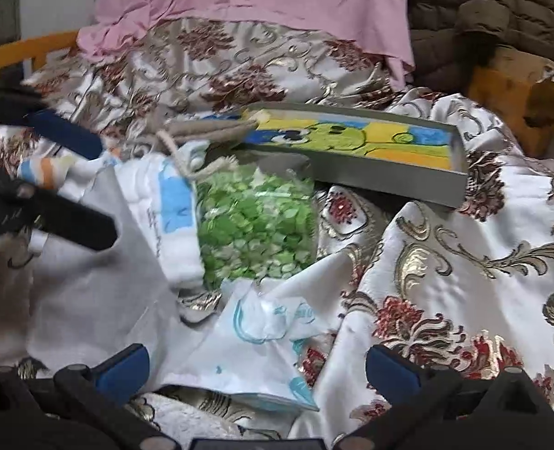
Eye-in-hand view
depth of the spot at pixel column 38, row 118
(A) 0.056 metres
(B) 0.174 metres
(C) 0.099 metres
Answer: B
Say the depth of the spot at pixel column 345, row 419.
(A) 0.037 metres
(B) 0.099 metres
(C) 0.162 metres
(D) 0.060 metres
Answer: C
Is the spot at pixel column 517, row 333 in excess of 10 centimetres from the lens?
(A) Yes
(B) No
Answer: A
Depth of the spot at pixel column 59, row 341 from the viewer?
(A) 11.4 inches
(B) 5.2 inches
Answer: B
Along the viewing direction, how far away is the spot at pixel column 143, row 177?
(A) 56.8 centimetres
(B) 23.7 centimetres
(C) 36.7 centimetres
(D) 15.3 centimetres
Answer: B
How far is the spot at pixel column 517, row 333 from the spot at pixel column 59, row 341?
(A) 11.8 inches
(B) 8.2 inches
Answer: A
